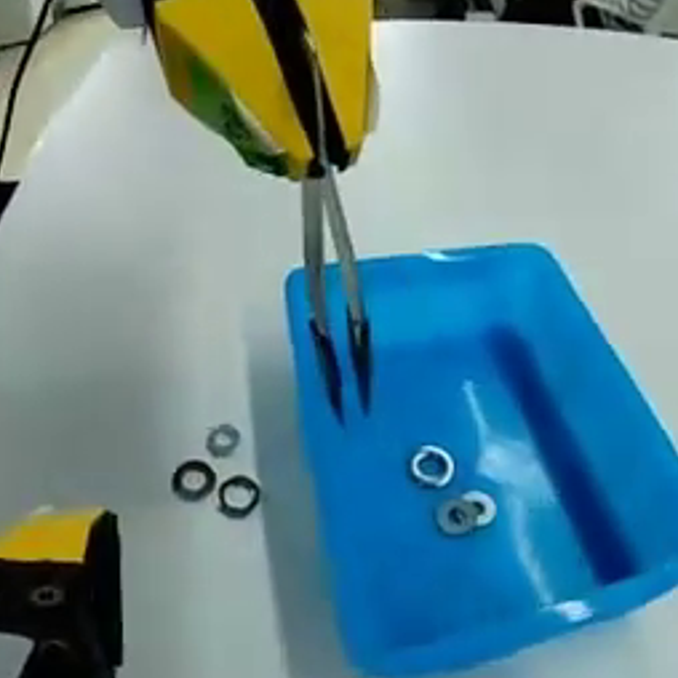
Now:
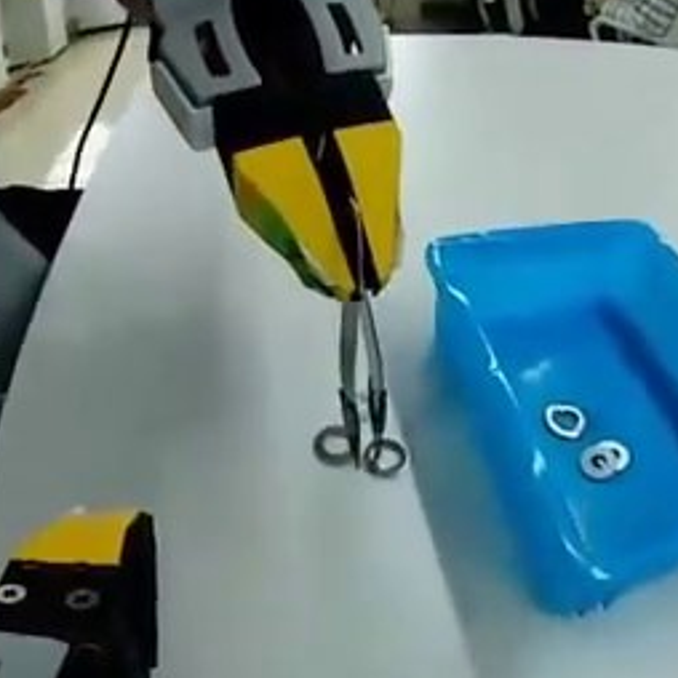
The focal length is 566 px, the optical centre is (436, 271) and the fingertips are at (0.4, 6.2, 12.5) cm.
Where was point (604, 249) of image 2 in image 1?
[498, 275]
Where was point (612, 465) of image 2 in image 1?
[472, 521]
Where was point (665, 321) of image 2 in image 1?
[558, 358]
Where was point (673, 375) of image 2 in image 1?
[565, 418]
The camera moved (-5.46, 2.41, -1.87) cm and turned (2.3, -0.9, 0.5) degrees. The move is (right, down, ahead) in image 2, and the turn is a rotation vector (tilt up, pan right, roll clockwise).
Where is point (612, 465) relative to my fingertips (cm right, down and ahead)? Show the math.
Match in image 1: (472, 521)
Lens distortion: too large to triangulate
Estimated depth ≈ 21.7 cm
Right of the camera ≈ 7.3 cm
Down from the camera ≈ 8.1 cm
Offset = (right, down, depth) − fingertips = (7.3, 8.1, 21.7) − (0.4, 6.2, 12.5) = (6.9, 1.9, 9.2) cm
Between the fingers? no
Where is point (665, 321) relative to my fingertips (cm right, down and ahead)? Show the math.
Match in image 1: (558, 358)
Lens distortion: too large to triangulate
Estimated depth ≈ 26.7 cm
Right of the camera ≈ 11.5 cm
Down from the camera ≈ 2.5 cm
Offset = (right, down, depth) − fingertips = (11.5, 2.5, 26.7) − (0.4, 6.2, 12.5) = (11.1, -3.7, 14.2) cm
Between the fingers? no
